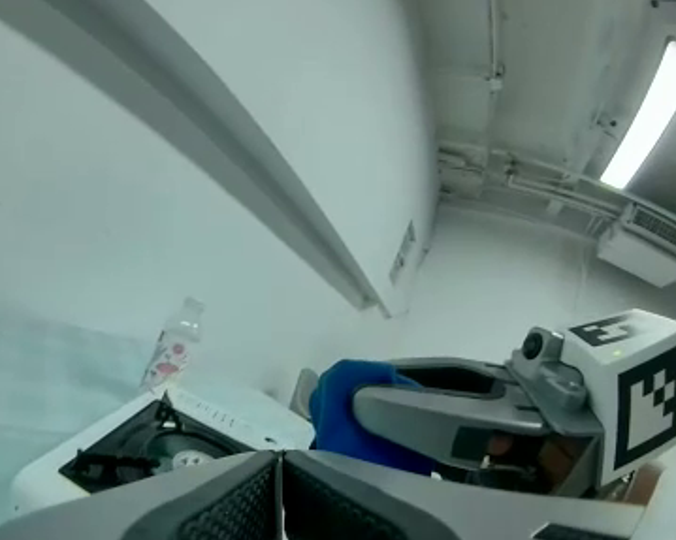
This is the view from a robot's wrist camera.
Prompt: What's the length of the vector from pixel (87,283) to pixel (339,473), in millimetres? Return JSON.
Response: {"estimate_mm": 788}

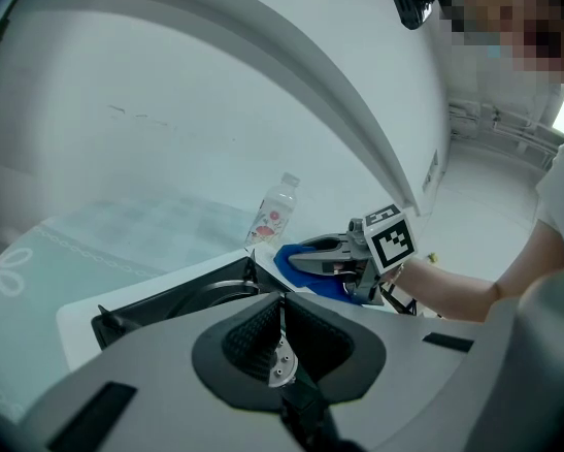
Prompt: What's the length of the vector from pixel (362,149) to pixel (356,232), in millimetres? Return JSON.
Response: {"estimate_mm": 939}

